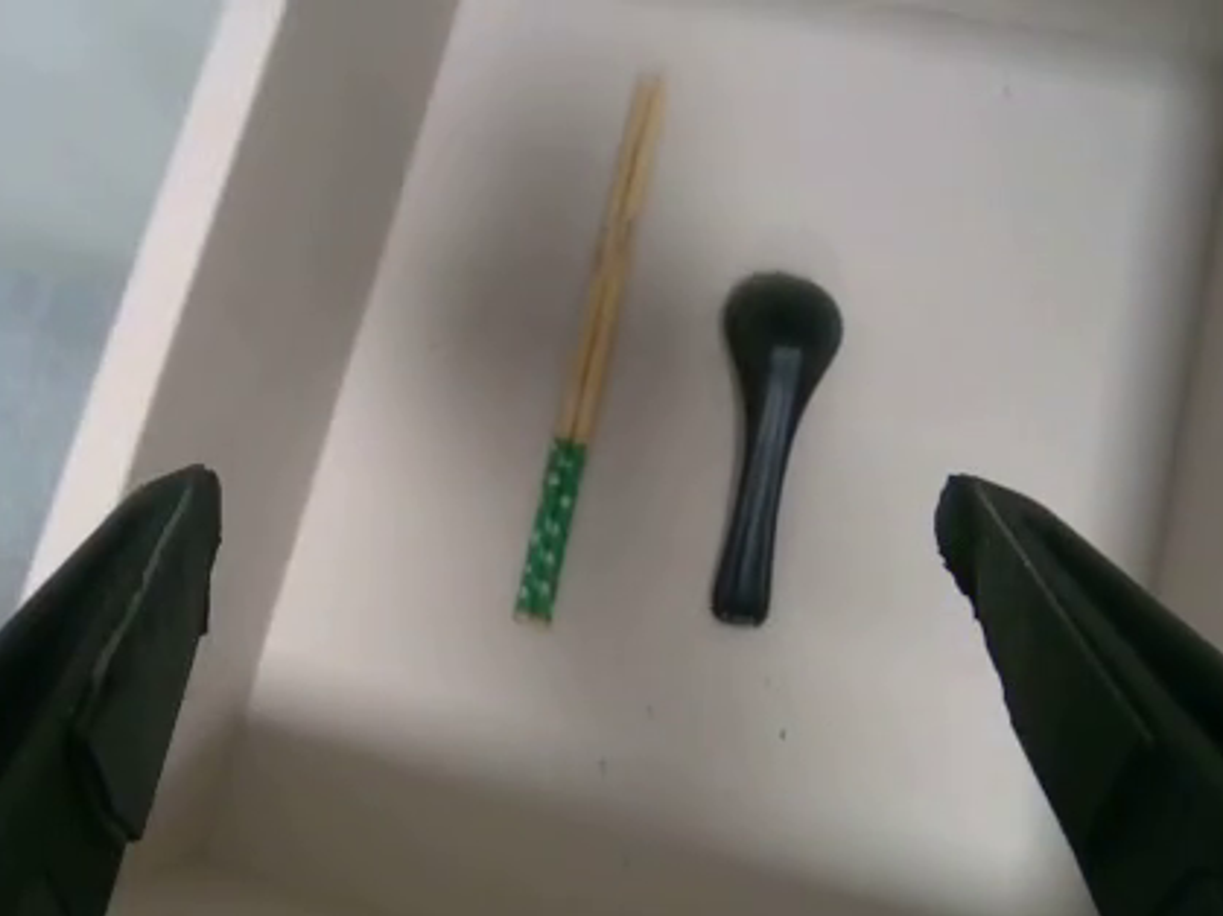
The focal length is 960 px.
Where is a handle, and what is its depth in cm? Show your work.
Pixel: (742, 579)
Endpoints: (737, 624), (780, 347)
Size in pixels = √((780 − 737)² + (624 − 347)²) = 280 px
Real size ≈ 10.3 cm
Depth = focal length × real size ÷ size in pixels = 960 × 10.3 ÷ 280 = 35.3 cm
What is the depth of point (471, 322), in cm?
37.7
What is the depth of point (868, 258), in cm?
35.0
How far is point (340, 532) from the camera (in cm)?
37.5
